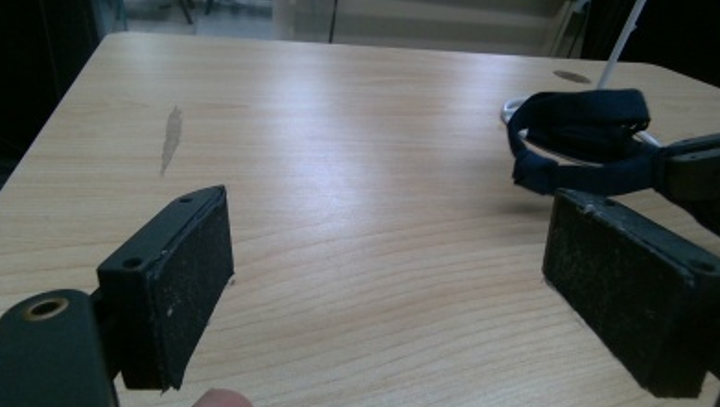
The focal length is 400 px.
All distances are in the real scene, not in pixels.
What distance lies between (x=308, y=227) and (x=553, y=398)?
12.3cm

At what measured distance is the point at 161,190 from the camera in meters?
0.20

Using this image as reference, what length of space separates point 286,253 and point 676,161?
19.9cm

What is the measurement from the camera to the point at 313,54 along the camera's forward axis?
1.435ft

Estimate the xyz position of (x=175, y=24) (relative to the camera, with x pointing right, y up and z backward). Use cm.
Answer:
(-119.3, 115.7, -253.8)

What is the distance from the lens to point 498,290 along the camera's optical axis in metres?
0.18

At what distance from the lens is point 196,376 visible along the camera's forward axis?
0.423 feet

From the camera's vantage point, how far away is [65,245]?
0.16m

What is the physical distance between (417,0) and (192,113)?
4.843 ft

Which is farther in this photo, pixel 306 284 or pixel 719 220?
pixel 719 220

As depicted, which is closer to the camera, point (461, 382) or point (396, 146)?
point (461, 382)

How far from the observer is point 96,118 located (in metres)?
0.25

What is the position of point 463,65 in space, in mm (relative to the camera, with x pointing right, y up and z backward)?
(124, 167, -486)

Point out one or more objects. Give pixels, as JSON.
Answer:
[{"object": "bow tie", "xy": [586, 133]}]

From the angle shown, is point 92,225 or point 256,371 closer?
point 256,371

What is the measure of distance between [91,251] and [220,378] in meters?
0.08

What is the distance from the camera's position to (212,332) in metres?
0.14

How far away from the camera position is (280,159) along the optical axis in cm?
24.6
